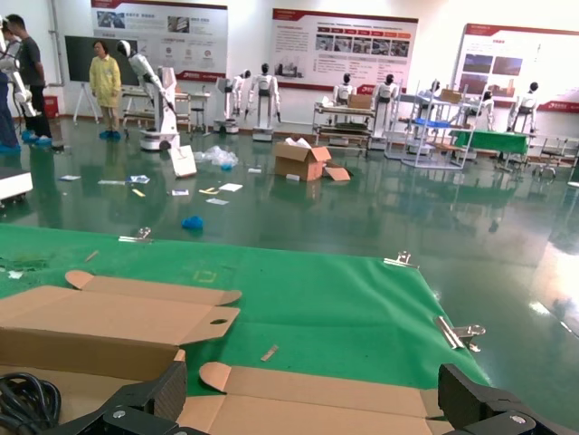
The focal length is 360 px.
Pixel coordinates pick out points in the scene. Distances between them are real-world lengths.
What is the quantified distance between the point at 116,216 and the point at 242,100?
5214mm

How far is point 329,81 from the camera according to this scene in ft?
23.21

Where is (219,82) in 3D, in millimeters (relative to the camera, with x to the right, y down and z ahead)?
(-1480, -2811, 7261)

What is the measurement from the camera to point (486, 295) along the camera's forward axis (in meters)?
2.34

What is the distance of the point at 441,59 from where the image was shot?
21.595 feet

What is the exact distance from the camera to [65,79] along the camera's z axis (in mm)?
6738

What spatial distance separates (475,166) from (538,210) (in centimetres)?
239.7

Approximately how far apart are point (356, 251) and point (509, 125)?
18.410ft

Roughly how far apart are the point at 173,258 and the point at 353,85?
7.05 m

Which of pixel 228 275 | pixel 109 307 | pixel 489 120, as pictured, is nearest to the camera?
pixel 109 307

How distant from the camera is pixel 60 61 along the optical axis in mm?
6617

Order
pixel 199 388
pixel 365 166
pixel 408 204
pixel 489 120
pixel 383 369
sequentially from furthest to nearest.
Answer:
pixel 489 120 > pixel 365 166 > pixel 408 204 > pixel 383 369 > pixel 199 388

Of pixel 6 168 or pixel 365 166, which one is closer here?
pixel 6 168

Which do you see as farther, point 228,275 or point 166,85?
point 166,85

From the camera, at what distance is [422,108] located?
21.801ft

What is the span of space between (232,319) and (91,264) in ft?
1.15

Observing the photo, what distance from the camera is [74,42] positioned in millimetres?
6564

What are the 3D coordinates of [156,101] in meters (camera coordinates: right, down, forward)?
(-2.055, -1.802, 5.353)

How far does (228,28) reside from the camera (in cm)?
697.9

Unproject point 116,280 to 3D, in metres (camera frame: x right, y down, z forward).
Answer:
(-0.313, 0.108, 0.630)

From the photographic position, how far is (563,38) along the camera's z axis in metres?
6.13

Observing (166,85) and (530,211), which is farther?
(166,85)

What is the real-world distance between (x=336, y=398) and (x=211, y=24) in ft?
25.90
